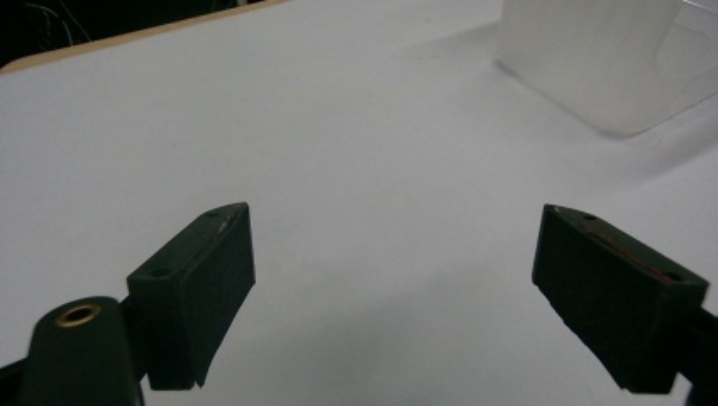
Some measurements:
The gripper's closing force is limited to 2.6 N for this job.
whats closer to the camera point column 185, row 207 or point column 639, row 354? point column 639, row 354
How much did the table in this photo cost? Can't tell from the photo.
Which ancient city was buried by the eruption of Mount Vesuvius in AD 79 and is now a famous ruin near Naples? Pompeii.
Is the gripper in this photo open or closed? It is open.
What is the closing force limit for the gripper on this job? The closing force limit is 2.6 N.
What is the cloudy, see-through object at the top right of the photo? It looks like a translucent plastic container.
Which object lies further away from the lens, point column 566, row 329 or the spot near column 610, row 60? spot near column 610, row 60
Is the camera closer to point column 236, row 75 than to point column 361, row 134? No
